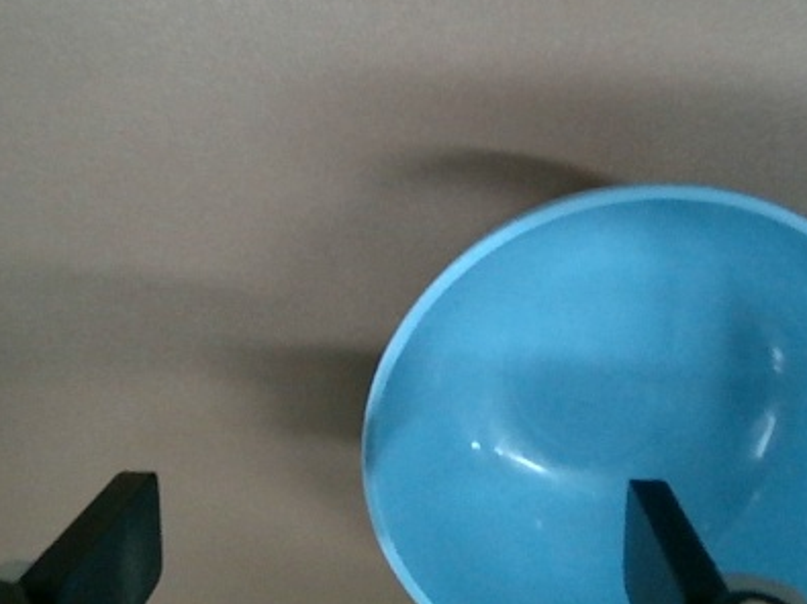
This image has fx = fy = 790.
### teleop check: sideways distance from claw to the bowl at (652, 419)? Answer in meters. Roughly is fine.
Right 0.07 meters.

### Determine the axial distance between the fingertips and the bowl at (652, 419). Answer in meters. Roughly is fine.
0.08 meters.

